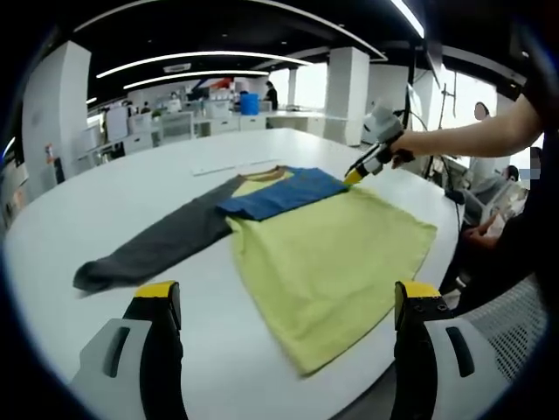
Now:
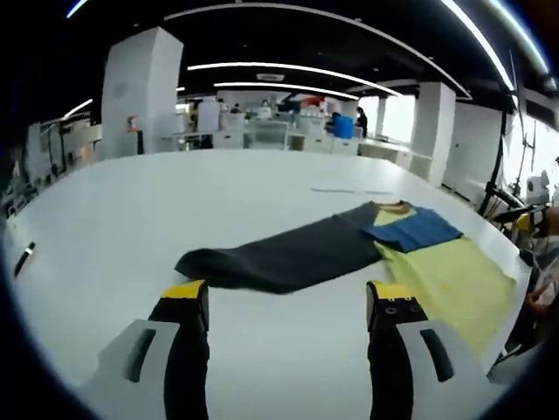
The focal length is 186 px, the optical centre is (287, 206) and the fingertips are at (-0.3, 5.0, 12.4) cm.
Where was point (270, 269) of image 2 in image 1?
[133, 264]
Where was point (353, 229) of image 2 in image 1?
[208, 208]
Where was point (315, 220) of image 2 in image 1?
[177, 208]
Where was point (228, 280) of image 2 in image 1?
[105, 284]
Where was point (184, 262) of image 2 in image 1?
[78, 278]
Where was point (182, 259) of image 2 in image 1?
[75, 276]
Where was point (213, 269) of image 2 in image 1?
[95, 278]
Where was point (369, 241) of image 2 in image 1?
[222, 217]
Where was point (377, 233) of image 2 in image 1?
[231, 205]
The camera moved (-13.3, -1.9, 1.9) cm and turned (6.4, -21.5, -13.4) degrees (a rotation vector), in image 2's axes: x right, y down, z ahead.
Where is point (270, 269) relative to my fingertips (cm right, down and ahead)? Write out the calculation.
Match in image 1: (133, 264)
Lens distortion: too large to triangulate
Depth ≈ 23.9 cm
Right of the camera ≈ -2.3 cm
Down from the camera ≈ 8.3 cm
Offset = (right, down, depth) - fingertips = (-2.3, 8.3, 23.9) - (-0.3, 5.0, 12.4) = (-2.0, 3.3, 11.5) cm
Between the fingers? no
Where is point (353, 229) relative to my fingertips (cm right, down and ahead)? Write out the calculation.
Match in image 1: (208, 208)
Lens distortion: too large to triangulate
Depth ≈ 33.1 cm
Right of the camera ≈ 12.3 cm
Down from the camera ≈ 4.3 cm
Offset = (right, down, depth) - fingertips = (12.3, 4.3, 33.1) - (-0.3, 5.0, 12.4) = (12.6, -0.7, 20.7) cm
Between the fingers? no
